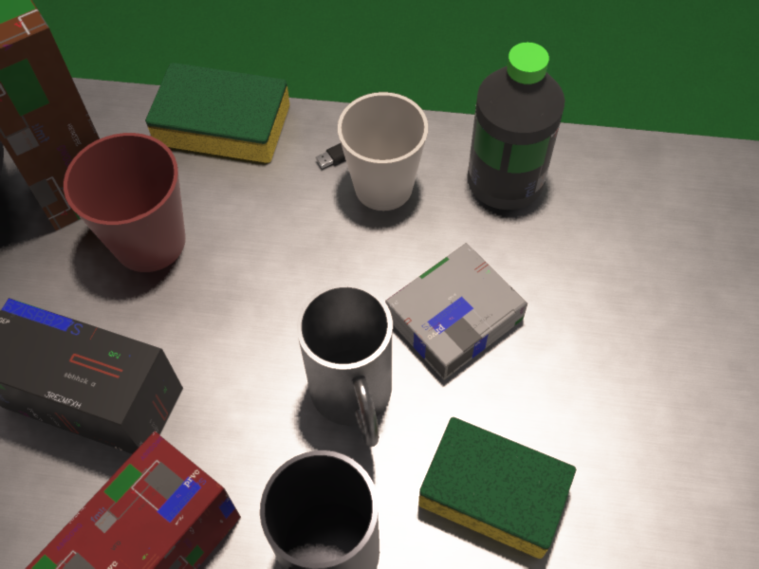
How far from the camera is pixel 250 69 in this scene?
6.806ft

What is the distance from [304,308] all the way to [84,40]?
5.811ft

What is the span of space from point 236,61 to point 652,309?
1.579 metres

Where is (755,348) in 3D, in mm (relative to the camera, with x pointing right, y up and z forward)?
(303, -52, 704)

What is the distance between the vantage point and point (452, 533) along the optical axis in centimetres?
63.5

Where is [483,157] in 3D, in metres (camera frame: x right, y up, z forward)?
(0.087, 0.106, 0.729)

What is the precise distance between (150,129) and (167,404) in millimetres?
267

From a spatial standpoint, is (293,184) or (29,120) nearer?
(29,120)

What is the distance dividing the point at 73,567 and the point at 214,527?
0.316 feet

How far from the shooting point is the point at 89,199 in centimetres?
71.3

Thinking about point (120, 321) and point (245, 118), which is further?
point (245, 118)

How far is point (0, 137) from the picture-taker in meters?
0.657

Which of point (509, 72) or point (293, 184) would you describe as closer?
point (509, 72)

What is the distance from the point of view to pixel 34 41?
0.610 metres

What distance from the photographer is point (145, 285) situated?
2.429 feet

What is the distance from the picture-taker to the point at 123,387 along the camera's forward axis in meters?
0.614

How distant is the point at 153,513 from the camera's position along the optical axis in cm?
56.9
